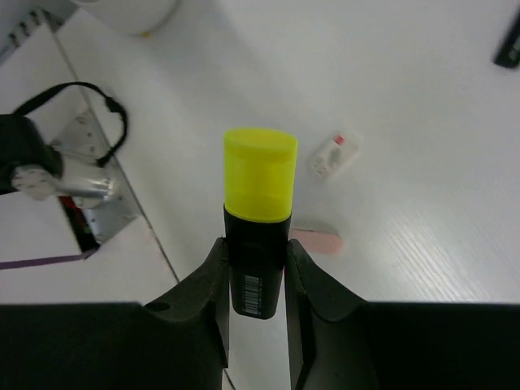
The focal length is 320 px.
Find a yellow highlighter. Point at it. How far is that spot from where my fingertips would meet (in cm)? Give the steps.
Where the fingertips would meet: at (259, 245), depth ≈ 14.9 cm
Yellow highlighter: at (258, 154), depth ≈ 10.9 cm
Ahead = object depth − fingertip depth = 10.9 − 14.9 = -4.0 cm
Right of the fingertips ≈ 0.0 cm
Down from the fingertips ≈ -3.6 cm
Straight-line distance = √(ahead² + right² + down²) = √((-4.0)² + 0.0² + (-3.6)²) = 5.4 cm
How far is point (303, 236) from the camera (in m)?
0.36
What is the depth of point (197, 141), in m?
0.44
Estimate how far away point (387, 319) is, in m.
0.04
